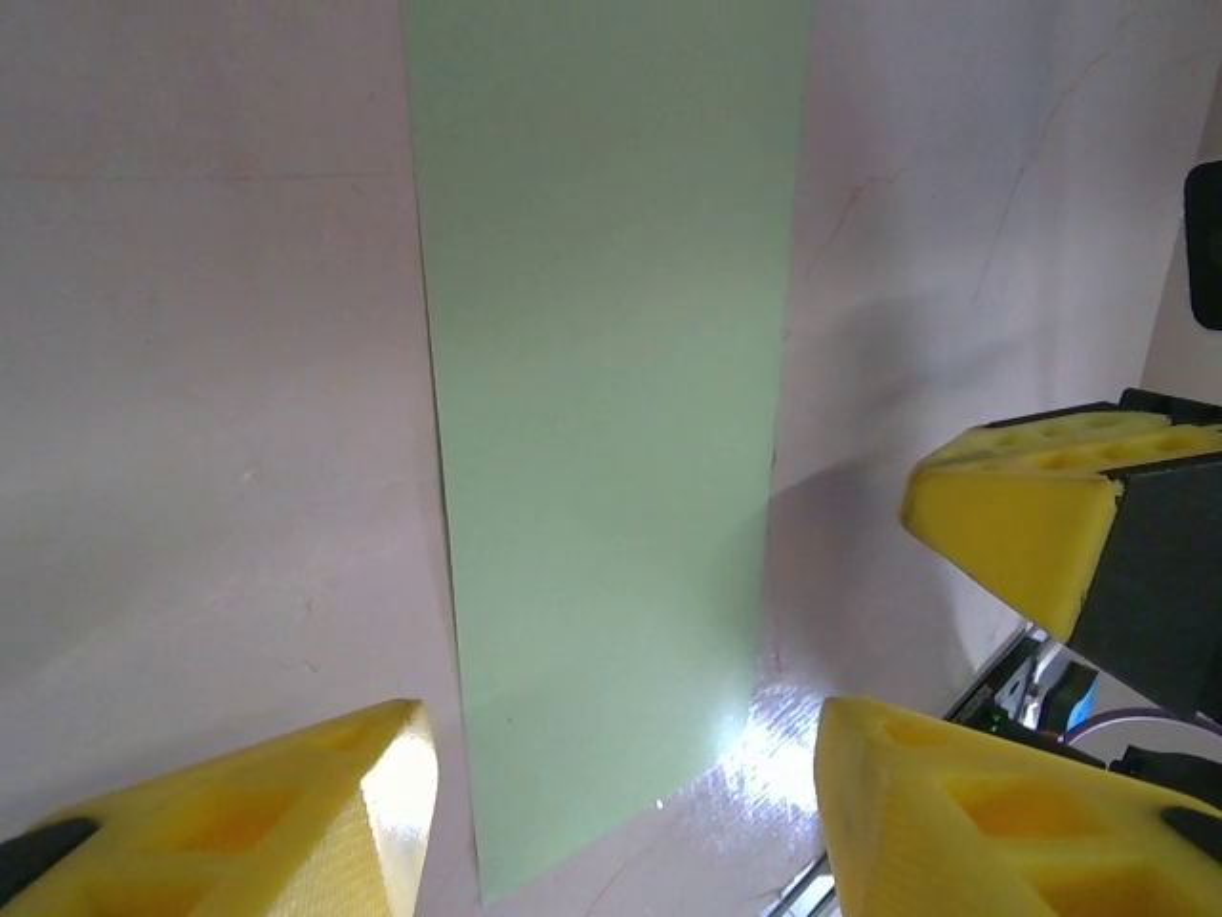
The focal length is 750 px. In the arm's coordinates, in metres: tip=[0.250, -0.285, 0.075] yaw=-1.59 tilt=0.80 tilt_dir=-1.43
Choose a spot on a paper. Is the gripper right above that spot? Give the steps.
Paper: at (611, 381)
Going straight down, the gripper lands at: (388, 584)
Error right in the picture ≈ 0.053 m
Error up in the picture ≈ 0.027 m
Picture right, in the arm's axes = (cos(yaw), sin(yaw)) = (cos(-1.59), sin(-1.59)) = (-0.019, -1.000)
Picture up, in the arm's axes = (-sin(yaw), cos(yaw)) = (1.000, -0.019)
Move = error right × picture right + error up × picture up = 0.053 × (-0.019, -1.000) + 0.027 × (1.000, -0.019) = (0.026, -0.054) m
Target = tip + move = (0.250, -0.285) + (0.026, -0.054) = (0.276, -0.339) m
Length of the move = √(0.026² + (-0.054)²) = 0.060 m
Lined up (within 0.02 m)? 0.060 ≥ 0.02, so no
